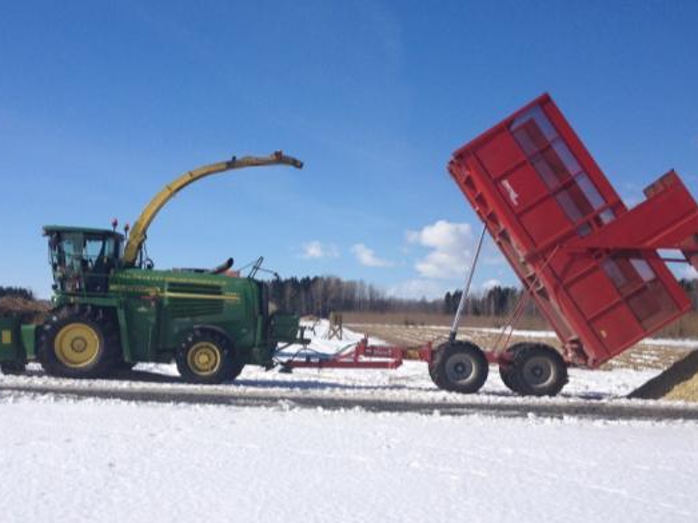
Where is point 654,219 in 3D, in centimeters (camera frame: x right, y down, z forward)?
(501, -69, 1148)

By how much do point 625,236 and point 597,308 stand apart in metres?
1.28

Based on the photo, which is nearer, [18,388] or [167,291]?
[18,388]

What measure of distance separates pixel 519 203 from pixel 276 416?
18.6 feet

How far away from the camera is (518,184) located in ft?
38.8

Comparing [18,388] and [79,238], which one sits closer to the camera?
[18,388]

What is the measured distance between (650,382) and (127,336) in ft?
32.0

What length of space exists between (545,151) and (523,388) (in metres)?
4.11

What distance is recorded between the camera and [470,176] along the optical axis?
39.9ft

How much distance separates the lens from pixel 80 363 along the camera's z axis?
12.1 metres

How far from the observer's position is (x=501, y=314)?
77.8 metres

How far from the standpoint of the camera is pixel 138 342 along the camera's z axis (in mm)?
12352

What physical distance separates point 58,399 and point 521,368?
7508 mm

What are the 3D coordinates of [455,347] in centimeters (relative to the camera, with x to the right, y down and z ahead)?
(186, 150, 1219)

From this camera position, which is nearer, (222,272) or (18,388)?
(18,388)

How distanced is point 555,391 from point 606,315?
1589 mm

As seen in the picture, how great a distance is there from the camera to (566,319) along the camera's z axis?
11931mm

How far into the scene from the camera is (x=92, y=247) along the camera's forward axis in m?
12.7

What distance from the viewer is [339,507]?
202 inches

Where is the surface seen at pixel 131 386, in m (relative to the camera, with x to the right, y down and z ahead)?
(-3.40, 1.95, 10.87)

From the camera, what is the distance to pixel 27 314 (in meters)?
13.0
